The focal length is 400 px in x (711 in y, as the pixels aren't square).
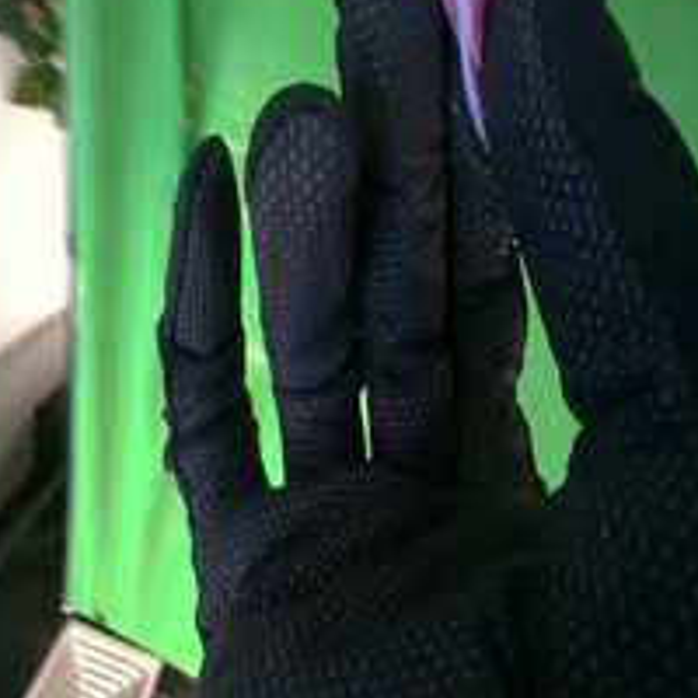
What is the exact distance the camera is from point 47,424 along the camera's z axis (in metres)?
3.484

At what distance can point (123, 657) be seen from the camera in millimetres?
2075

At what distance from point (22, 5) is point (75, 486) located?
2.446 meters

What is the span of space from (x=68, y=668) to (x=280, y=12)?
7.398 ft

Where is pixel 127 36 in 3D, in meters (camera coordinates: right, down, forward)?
(-0.420, -0.333, 0.736)

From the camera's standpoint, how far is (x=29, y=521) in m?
2.589

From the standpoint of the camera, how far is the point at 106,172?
79.8 centimetres

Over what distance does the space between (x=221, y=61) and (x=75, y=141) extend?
32.8 centimetres

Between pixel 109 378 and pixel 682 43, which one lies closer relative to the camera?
pixel 682 43

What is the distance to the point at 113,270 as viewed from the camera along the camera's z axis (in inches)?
33.45

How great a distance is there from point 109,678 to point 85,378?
157.4cm

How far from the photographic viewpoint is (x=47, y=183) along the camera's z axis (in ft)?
10.023

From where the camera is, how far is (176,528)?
94.8cm

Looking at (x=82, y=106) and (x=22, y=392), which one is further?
(x=22, y=392)

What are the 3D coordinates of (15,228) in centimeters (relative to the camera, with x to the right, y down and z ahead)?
(-247.7, -50.4, 290.0)

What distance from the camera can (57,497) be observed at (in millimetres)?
2868

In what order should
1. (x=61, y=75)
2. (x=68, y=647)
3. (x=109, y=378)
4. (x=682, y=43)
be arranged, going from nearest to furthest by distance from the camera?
(x=682, y=43)
(x=109, y=378)
(x=68, y=647)
(x=61, y=75)

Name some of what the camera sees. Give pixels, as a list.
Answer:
- pink flower (465, 8)
